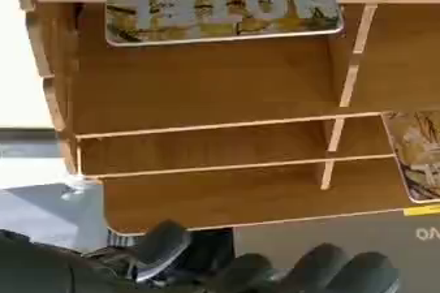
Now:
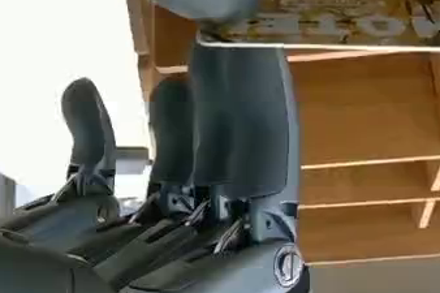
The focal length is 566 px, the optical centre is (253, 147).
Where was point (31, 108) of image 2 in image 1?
out of view
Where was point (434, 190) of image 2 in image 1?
[331, 151]
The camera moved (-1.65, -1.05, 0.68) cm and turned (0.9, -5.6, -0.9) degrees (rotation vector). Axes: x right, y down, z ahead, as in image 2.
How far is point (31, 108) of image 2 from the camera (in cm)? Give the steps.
Match in image 1: out of view, so can't triangulate
Depth ≈ 40.1 cm
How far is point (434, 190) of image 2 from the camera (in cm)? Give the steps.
Match in image 1: (331, 151)
Lens distortion: small
Without the rotation = (331, 151) rotated by (-0.9, 5.6, 0.9) degrees = (388, 162)
Parallax in x = 388 - 434 = -46 px
Pixels from centre = 388 - 253 = 135 px
Depth = (focal length · move right - pixels from centre · move ahead) / parallax = (566 · (-1.65) - 135 · 0.68) / (-46) = (-933.9 - 91.8) / (-46) = -1025.7 / (-46) = 22.3 cm
